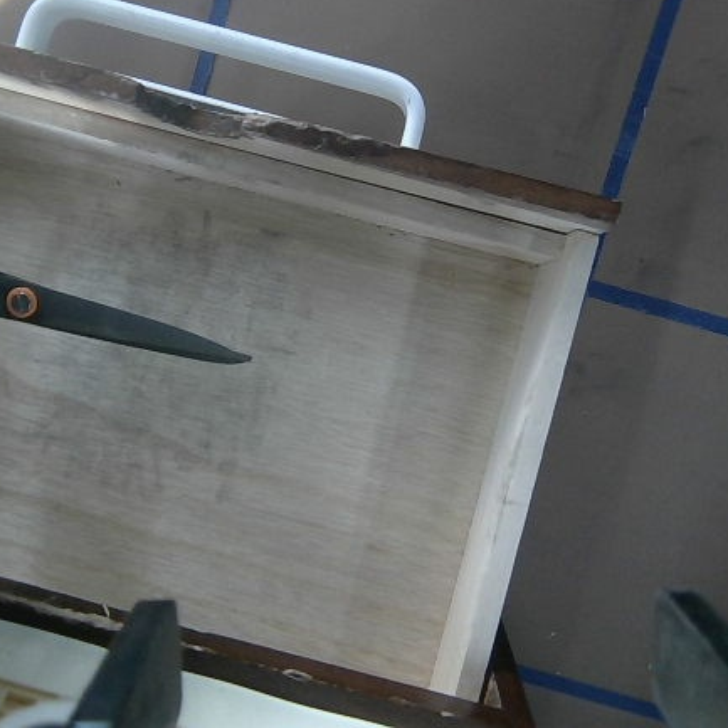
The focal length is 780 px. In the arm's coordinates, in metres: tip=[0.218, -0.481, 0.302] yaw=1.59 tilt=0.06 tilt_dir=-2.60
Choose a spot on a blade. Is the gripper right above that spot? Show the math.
Blade: pixel (10, 298)
Where the gripper would land: (397, 438)
Offset right in the image ≈ -0.114 m
Offset up in the image ≈ 0.065 m
Image right, in the arm's axes = (cos(yaw), sin(yaw)) = (cos(1.59), sin(1.59)) = (-0.019, 1.000)
Image up, in the arm's axes = (-sin(yaw), cos(yaw)) = (-1.000, -0.019)
Move = offset right × image right + offset up × image up = -0.114 × (-0.019, 1.000) + 0.065 × (-1.000, -0.019) = (-0.063, -0.115) m
Target = tip + move = (0.218, -0.481) + (-0.063, -0.115) = (0.155, -0.596) m
Distance to move = √((-0.063)² + (-0.115)²) = 0.131 m
Lined up (within 0.02 m)? 0.131 ≥ 0.02, so no
